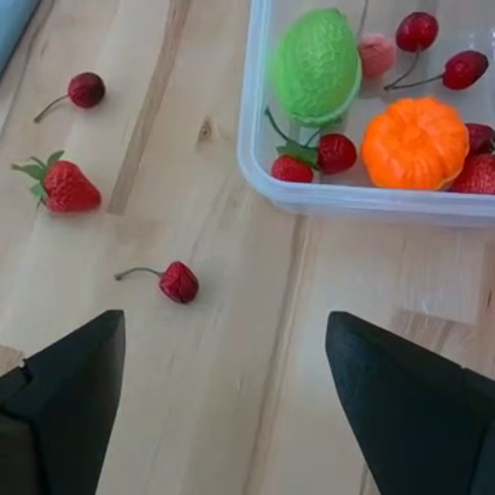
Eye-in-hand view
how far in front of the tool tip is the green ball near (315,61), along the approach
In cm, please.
About 16.5 centimetres along the axis.
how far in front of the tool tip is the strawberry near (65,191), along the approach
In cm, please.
About 16.7 centimetres along the axis.
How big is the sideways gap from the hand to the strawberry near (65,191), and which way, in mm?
I'd say 84 millimetres left.
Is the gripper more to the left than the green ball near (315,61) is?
yep
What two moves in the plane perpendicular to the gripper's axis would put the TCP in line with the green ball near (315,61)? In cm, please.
Go 5.9 centimetres right and 7.1 centimetres up.
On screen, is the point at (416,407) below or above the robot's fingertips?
In the image, the point at (416,407) is below the robot's fingertips.
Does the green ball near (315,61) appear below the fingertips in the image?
Nope.
